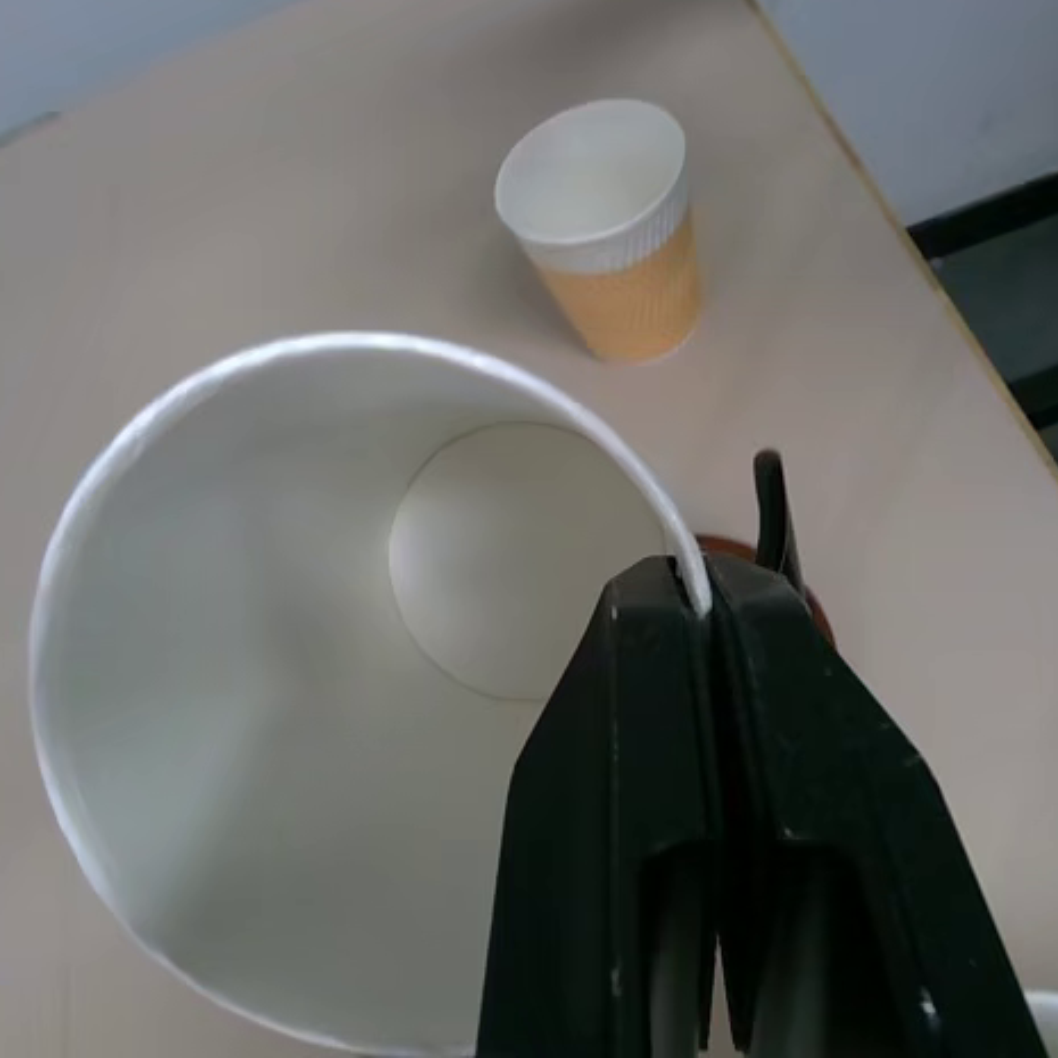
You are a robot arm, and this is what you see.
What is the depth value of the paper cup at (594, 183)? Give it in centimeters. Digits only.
31.3
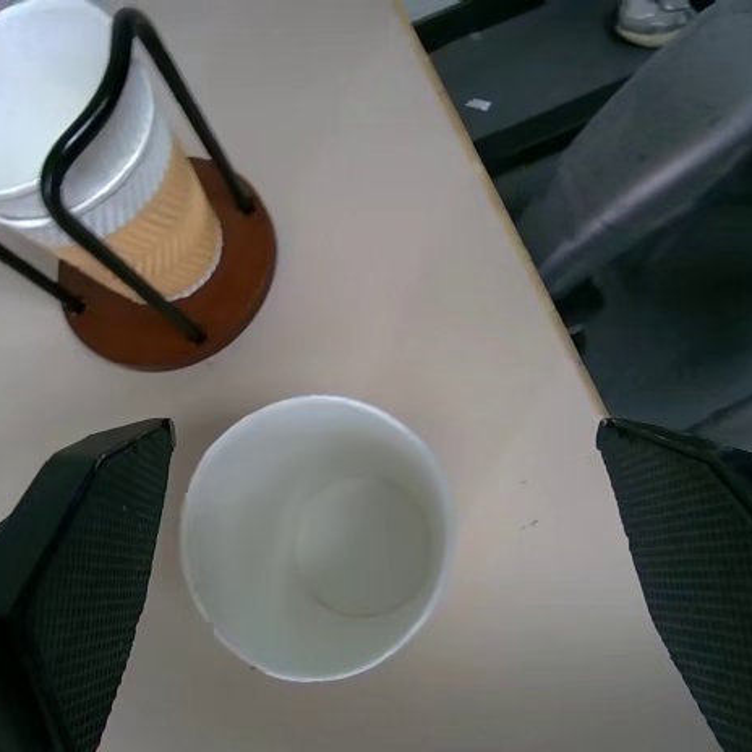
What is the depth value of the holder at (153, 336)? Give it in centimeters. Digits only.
28.2
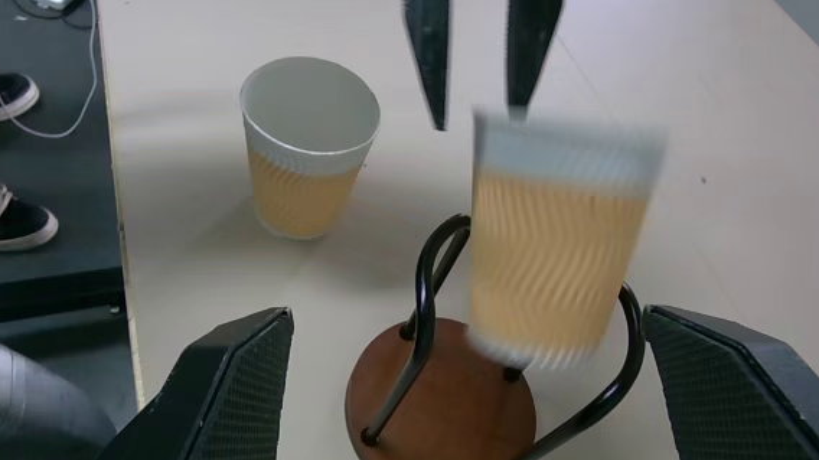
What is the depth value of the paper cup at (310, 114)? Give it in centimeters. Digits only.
32.6
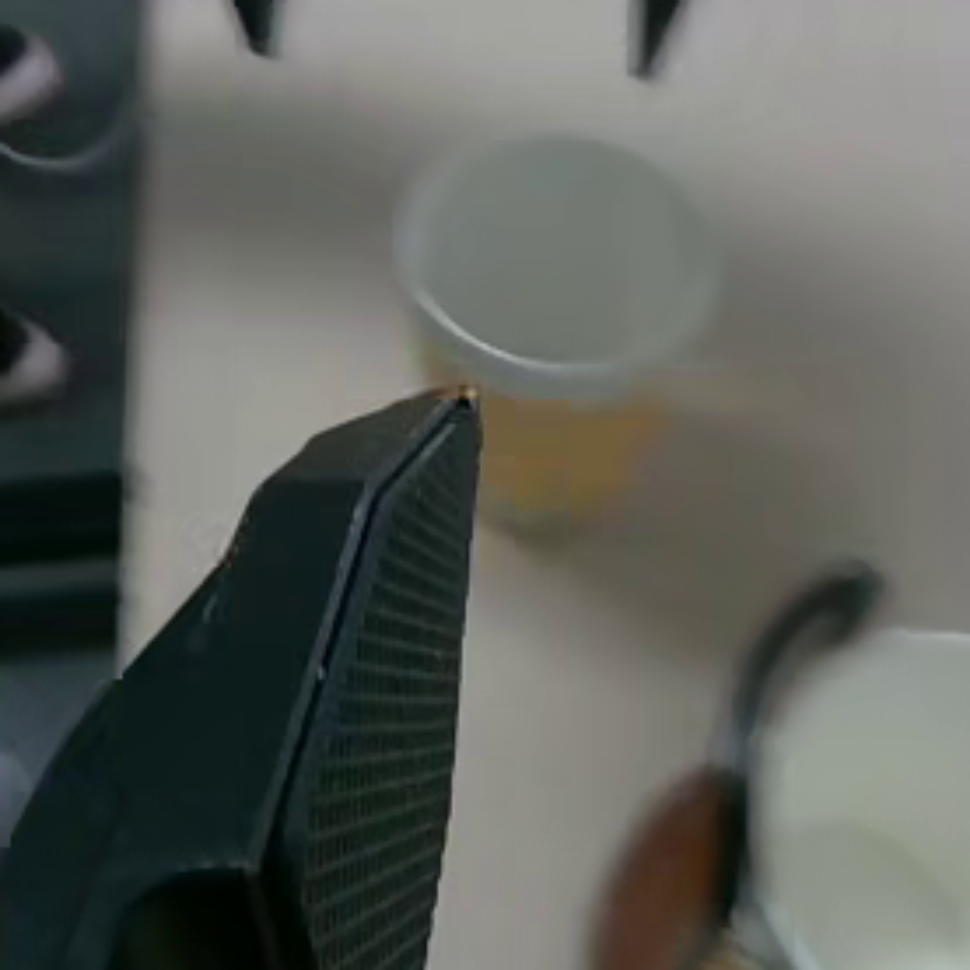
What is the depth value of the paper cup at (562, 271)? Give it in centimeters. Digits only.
36.2
